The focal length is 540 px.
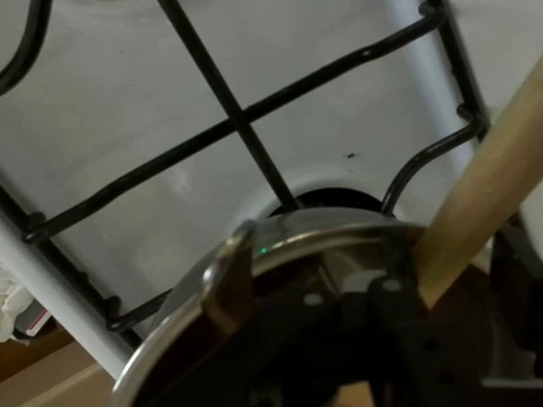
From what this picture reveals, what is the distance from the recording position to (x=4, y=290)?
51.5cm

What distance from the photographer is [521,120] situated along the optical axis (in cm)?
12.3

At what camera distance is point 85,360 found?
1.172 m

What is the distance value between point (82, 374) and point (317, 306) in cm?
113.5

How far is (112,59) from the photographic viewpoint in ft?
0.872

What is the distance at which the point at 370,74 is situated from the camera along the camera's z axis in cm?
28.4

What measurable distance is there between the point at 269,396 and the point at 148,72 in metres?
0.207

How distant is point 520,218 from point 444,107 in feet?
0.280

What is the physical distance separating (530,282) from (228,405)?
8.1 centimetres

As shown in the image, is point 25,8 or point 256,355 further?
point 25,8

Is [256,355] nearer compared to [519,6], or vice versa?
[256,355]

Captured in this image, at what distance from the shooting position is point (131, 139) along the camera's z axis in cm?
28.0

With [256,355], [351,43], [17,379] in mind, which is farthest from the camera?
[17,379]

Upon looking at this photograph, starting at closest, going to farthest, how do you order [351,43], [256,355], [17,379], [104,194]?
[256,355] < [104,194] < [351,43] < [17,379]

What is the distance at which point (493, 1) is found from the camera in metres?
0.257

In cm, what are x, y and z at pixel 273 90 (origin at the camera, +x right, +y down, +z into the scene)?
(0.2, -5.9, 28.4)

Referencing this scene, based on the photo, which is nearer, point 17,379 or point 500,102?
point 500,102

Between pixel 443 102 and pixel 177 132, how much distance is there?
14.3 cm

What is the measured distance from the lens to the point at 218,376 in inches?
3.82

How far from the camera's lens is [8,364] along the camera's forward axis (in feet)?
4.126

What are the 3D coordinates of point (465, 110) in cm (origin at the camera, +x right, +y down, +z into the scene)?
(10.3, -5.0, 27.5)

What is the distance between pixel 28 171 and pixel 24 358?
1.122m

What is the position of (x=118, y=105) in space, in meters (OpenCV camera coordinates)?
(-0.073, -0.047, 0.274)
